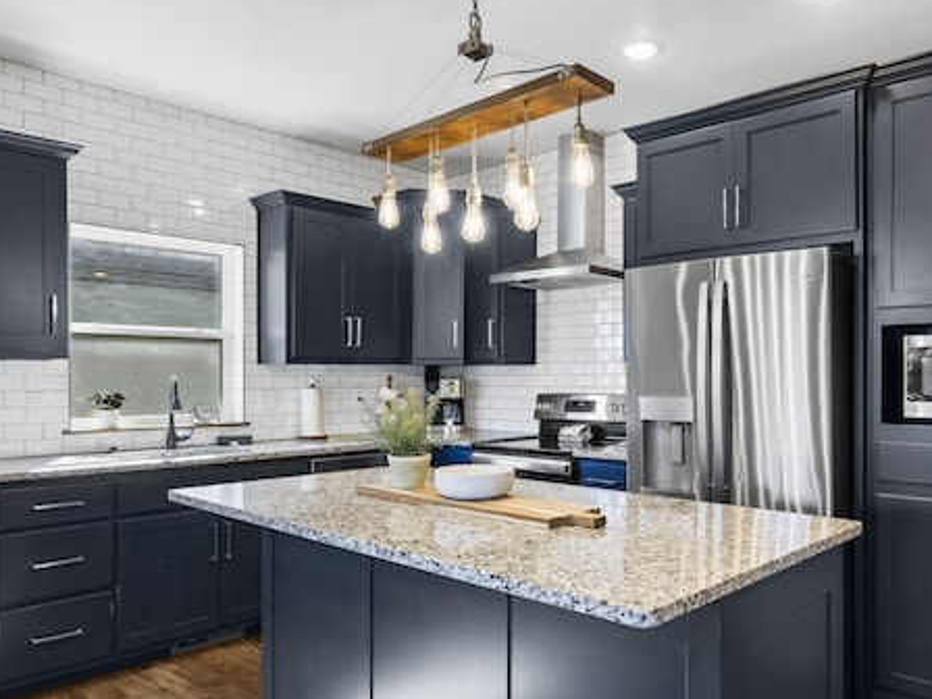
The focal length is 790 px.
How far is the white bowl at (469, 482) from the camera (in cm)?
242.0
